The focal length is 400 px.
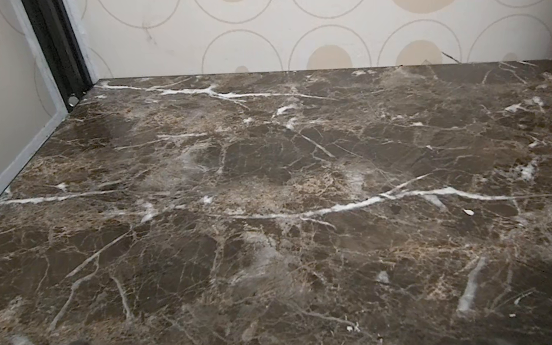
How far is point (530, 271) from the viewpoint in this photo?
234mm

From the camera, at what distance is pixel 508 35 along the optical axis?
0.456 meters

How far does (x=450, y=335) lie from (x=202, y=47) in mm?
402

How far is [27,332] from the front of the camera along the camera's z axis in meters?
0.238

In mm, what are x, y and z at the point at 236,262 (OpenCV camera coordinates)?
(-25, 53, 259)

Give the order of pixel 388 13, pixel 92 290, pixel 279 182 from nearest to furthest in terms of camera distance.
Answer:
pixel 92 290 → pixel 279 182 → pixel 388 13

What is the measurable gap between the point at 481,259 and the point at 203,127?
25.5 centimetres

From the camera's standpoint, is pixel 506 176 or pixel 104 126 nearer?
pixel 506 176

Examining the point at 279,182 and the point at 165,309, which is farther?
the point at 279,182

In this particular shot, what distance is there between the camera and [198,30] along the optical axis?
477mm

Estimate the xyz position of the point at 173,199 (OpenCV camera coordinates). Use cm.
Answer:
(-7.8, 1.8, 30.7)

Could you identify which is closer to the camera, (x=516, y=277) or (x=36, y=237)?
(x=516, y=277)

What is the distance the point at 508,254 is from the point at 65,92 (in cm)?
50.3

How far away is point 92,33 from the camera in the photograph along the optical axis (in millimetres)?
485

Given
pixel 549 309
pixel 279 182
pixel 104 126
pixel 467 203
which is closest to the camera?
pixel 549 309

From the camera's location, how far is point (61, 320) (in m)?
0.241

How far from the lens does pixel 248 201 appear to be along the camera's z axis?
0.983ft

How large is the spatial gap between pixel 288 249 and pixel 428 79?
0.257 metres

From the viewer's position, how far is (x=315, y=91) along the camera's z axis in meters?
0.411

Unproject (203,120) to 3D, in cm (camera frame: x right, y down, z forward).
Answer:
(-7.0, -4.9, 38.7)

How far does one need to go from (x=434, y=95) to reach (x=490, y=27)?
147 mm

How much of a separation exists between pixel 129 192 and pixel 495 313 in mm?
262

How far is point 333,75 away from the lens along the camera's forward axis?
1.438 ft
